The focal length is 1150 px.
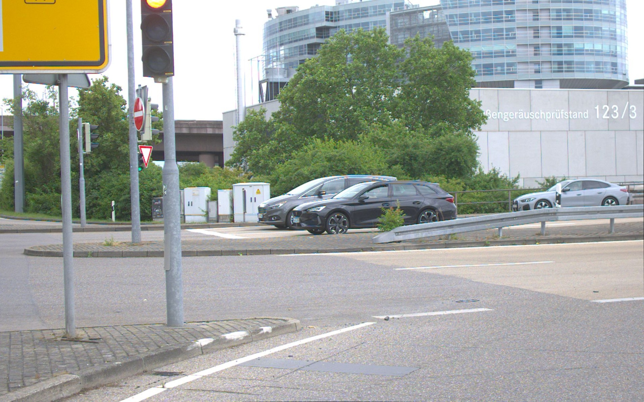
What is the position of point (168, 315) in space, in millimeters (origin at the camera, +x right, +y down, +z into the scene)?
(-1784, 1389, 13596)

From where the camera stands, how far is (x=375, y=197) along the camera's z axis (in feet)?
101

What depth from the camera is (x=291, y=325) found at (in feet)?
38.3

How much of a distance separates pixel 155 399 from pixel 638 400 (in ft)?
10.9

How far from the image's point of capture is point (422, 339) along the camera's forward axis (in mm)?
11167

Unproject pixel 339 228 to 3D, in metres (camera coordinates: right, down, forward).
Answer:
(0.53, 0.84, 30.66)

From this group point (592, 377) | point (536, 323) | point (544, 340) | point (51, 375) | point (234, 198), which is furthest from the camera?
point (234, 198)

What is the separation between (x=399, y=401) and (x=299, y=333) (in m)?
3.63

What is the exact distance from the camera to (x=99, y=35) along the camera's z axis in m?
10.3

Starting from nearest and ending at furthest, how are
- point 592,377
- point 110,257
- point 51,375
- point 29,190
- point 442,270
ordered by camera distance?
point 51,375 < point 592,377 < point 442,270 < point 110,257 < point 29,190

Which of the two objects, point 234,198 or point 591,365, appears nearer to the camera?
point 591,365

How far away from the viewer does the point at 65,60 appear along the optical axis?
399 inches

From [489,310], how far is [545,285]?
312 cm

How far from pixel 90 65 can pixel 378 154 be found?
4214 cm

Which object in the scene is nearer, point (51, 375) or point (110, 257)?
point (51, 375)

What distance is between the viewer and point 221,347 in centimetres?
999

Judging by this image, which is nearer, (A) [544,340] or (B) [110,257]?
(A) [544,340]

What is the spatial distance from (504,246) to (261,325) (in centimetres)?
1436

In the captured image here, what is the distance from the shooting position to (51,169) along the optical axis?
64211 millimetres

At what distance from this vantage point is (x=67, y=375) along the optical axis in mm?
8199

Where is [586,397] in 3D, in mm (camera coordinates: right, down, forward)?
(1856, 1388, 8000)

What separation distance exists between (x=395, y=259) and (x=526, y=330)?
400 inches

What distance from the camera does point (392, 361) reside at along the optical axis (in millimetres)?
9652
